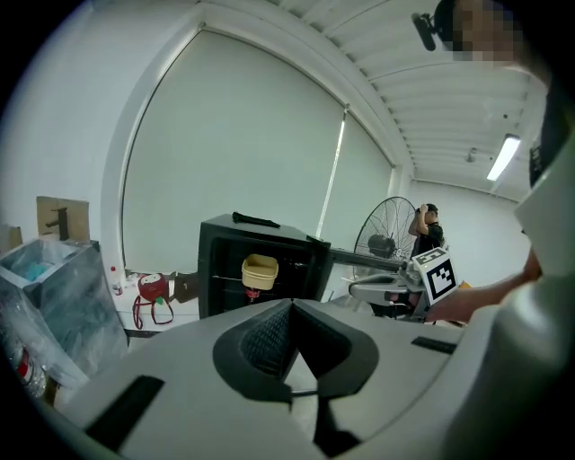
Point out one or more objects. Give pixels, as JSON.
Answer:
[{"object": "yellow container", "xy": [259, 270]}]

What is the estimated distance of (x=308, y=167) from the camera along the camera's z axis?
128.8 cm

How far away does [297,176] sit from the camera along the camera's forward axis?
1250 millimetres

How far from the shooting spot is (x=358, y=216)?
6.243ft

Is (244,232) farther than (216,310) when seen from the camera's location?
No

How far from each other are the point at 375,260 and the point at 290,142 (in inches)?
47.19

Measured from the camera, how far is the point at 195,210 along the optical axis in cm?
87.1

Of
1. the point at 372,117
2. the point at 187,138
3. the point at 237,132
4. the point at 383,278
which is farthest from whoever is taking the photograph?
the point at 372,117

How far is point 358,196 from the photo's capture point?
5.953 feet

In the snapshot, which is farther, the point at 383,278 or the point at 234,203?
the point at 234,203

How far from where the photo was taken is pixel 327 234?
1626mm

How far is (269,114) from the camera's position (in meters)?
0.964

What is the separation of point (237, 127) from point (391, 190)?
3000 millimetres

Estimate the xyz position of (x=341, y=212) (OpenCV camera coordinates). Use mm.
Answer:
(692, -244, 1688)

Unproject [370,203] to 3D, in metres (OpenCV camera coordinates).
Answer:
(1.369, -0.464, 2.044)

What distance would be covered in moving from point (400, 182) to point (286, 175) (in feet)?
8.823

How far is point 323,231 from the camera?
1584 mm

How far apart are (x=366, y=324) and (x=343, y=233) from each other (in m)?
1.871
